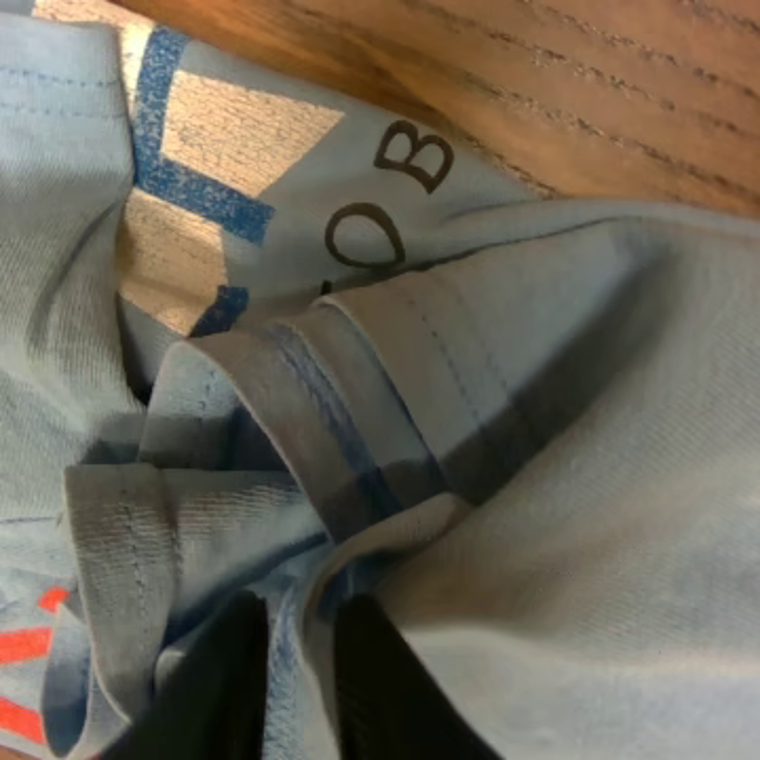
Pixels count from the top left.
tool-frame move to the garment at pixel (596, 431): 0.043 metres to the right, 0.023 metres up, 0.015 metres forward.
